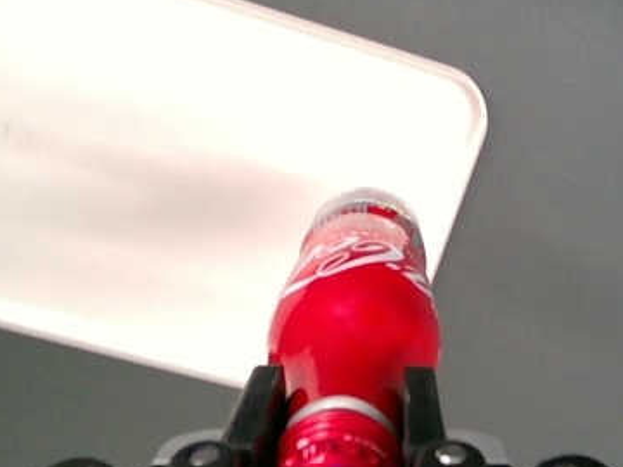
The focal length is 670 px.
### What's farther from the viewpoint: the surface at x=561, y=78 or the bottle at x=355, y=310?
the surface at x=561, y=78

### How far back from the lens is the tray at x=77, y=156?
approx. 18.0 inches

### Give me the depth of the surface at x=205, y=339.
approx. 19.7 inches

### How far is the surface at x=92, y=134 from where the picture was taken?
approx. 17.8 inches

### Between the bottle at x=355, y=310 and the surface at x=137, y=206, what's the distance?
approx. 13.3 inches

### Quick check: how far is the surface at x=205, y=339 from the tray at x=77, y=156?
approx. 6.2 inches

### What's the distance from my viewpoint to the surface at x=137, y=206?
approx. 18.5 inches

